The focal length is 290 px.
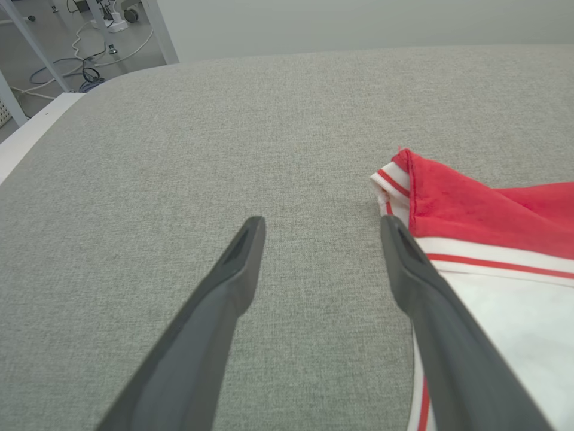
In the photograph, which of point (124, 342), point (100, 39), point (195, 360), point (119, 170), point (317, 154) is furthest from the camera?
point (100, 39)

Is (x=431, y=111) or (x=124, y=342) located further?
(x=431, y=111)

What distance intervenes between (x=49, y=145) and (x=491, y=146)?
420mm

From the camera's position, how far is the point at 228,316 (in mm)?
76

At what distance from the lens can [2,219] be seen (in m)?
0.248

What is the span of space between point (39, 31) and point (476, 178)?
251.7 centimetres

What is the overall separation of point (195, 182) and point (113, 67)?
1.443 m

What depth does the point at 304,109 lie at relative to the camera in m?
0.272

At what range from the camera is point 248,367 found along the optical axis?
0.154 m

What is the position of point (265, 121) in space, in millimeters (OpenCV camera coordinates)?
(-20, -87, 267)

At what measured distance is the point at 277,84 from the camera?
1.013 feet

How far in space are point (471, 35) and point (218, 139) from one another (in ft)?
1.925

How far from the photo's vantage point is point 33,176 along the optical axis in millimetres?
278

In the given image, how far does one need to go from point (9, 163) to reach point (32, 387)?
65.2 cm

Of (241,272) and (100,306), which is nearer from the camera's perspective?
(241,272)

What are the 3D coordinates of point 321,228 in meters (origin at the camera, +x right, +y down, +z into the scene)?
(0.023, 0.009, 0.192)

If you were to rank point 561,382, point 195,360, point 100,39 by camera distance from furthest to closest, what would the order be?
point 100,39, point 561,382, point 195,360

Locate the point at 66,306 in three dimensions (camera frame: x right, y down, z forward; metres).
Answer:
(-0.135, 0.056, 0.186)

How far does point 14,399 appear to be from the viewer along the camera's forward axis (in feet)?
0.525

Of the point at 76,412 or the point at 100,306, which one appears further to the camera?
the point at 100,306

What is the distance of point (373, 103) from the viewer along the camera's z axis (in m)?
0.265

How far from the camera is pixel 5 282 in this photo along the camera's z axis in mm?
205

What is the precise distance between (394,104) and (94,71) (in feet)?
4.834
